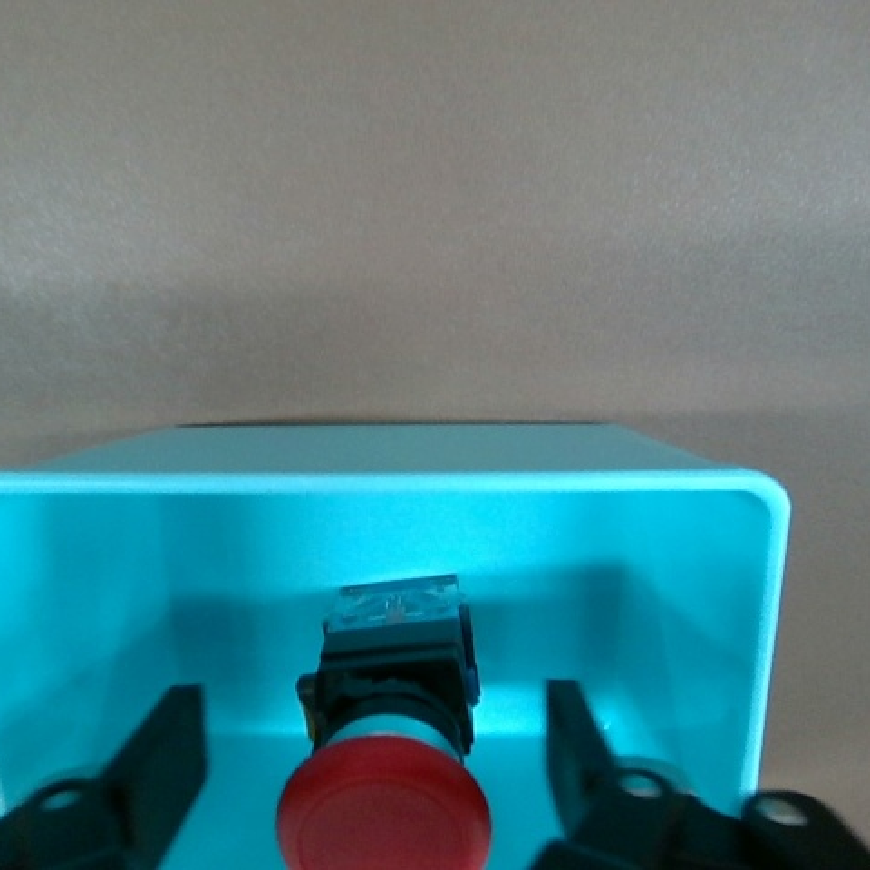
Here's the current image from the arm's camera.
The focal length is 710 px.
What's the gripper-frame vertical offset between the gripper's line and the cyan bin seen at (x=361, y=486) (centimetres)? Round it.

6 centimetres up.

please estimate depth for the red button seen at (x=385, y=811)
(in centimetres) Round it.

It's about 12 centimetres away.

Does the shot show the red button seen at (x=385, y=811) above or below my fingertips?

The red button seen at (x=385, y=811) appears below the fingertips in the shot.

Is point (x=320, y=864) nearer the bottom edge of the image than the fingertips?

Yes.

